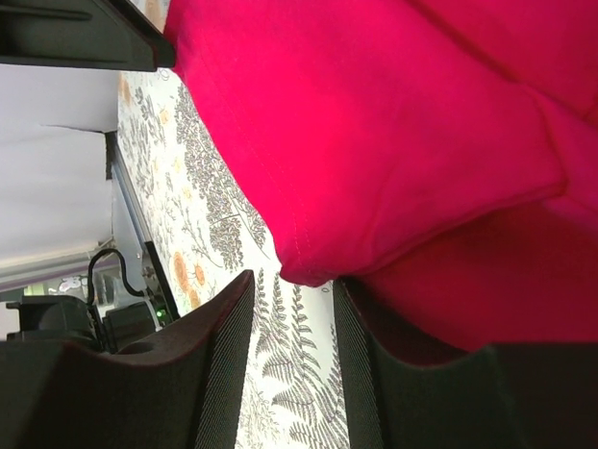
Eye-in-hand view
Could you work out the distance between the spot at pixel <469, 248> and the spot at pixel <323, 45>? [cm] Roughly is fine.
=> 8 centimeters
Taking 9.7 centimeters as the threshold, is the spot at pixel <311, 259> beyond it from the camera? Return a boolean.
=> True
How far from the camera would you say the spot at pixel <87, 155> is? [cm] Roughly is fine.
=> 55 centimeters
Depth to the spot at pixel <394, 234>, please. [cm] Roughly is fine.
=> 11 centimeters
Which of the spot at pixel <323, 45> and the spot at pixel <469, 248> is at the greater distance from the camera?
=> The spot at pixel <323, 45>
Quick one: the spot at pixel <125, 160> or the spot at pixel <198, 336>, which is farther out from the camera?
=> The spot at pixel <125, 160>
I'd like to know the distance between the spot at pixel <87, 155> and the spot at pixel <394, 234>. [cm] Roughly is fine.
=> 56 centimeters
